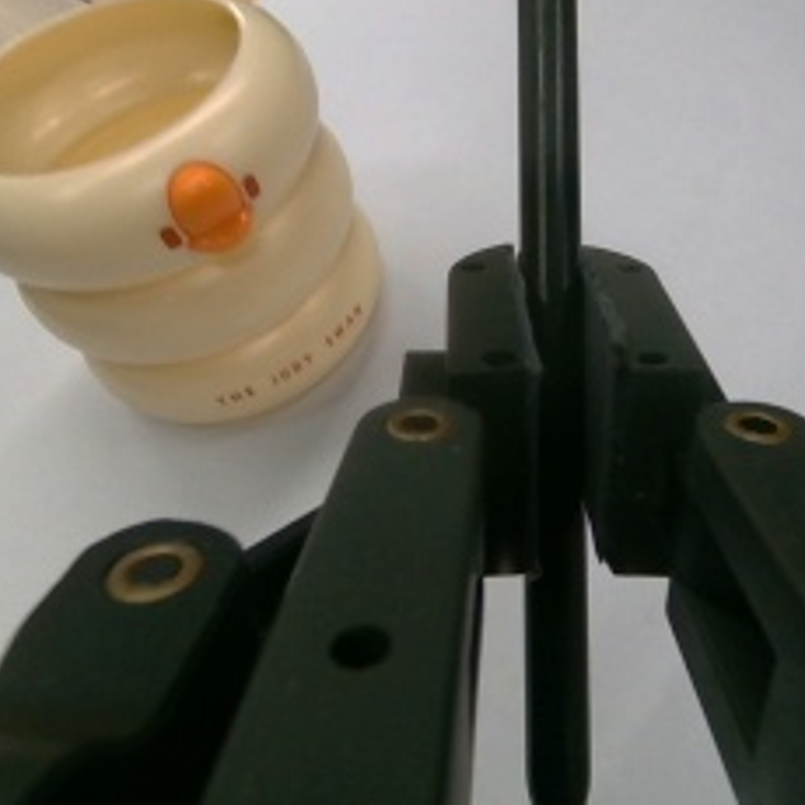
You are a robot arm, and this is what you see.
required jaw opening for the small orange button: 18 millimeters
